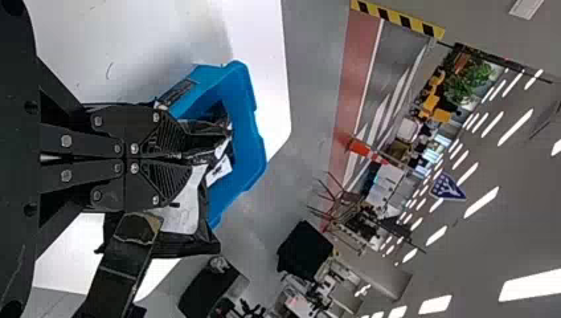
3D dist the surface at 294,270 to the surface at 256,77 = 4.75 m
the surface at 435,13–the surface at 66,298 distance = 2.98 m
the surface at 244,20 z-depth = 0.48 m
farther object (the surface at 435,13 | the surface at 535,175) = The surface at 535,175
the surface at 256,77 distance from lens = 0.58 m
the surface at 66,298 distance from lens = 1.57 m
